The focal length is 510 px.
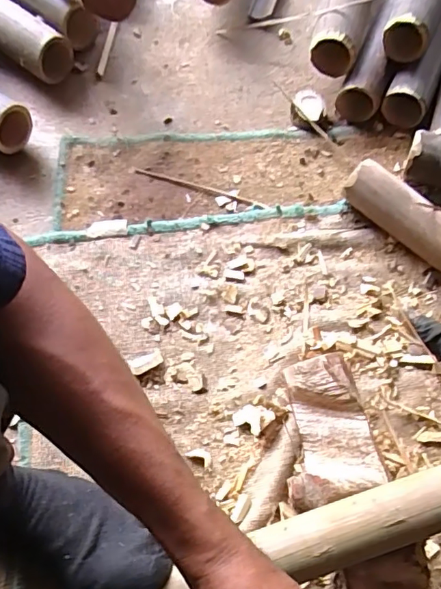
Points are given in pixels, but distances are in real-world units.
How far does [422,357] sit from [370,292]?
95mm

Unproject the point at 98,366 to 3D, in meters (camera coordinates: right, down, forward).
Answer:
(-0.072, 0.043, 0.299)

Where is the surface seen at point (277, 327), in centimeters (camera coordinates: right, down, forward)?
(6.6, 3.9, 58.0)

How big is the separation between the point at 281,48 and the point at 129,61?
21.2 centimetres

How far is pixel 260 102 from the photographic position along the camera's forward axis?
71.9 cm

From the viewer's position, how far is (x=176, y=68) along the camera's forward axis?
2.425 feet

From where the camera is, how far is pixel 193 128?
2.294ft

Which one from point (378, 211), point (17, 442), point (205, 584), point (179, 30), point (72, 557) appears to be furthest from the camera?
point (179, 30)

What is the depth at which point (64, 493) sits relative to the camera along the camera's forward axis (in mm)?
458

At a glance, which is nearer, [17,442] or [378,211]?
[17,442]

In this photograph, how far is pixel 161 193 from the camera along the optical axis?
2.157 feet

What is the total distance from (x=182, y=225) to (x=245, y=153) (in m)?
0.132

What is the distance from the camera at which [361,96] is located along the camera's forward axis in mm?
669

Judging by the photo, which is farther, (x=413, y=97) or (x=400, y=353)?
(x=413, y=97)

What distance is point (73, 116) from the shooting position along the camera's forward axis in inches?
27.99

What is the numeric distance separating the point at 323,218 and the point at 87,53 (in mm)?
409

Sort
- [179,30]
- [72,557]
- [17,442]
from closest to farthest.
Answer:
[72,557]
[17,442]
[179,30]

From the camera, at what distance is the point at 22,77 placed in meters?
0.730

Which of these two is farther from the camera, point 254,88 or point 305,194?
point 254,88

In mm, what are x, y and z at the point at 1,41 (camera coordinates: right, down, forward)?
(-280, -320, 710)

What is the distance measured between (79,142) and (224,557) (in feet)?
1.848

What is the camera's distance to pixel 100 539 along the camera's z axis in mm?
437

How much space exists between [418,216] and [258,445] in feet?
1.020
